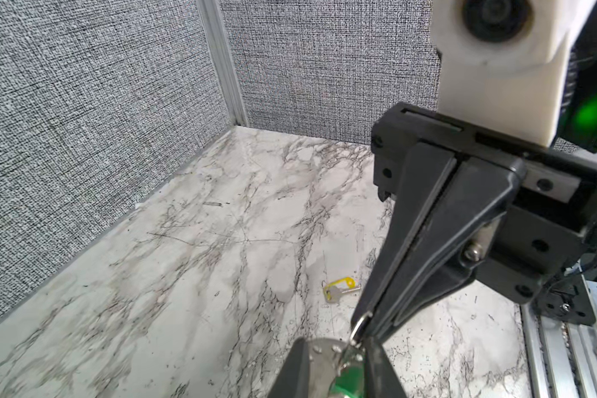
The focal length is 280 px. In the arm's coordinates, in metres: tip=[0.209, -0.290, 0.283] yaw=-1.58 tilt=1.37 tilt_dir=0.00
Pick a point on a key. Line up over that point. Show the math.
Key: at (334, 292)
Going straight down, the gripper lands at: (331, 355)
Offset right in the image ≈ -0.009 m
Offset up in the image ≈ 0.202 m
Image right, in the arm's axes = (cos(yaw), sin(yaw)) = (cos(-1.58), sin(-1.58)) = (-0.009, -1.000)
Image up, in the arm's axes = (-sin(yaw), cos(yaw)) = (1.000, -0.009)
Move = offset right · image right + offset up · image up = -0.009 · (-0.009, -1.000) + 0.202 · (1.000, -0.009) = (0.202, 0.007) m
Goal = tip + move = (0.209, -0.290) + (0.202, 0.007) = (0.411, -0.283) m
Length of the move = √(0.202² + 0.007²) = 0.202 m
Lined up before the move (within 0.02 m)? 0.202 ≥ 0.02, so no
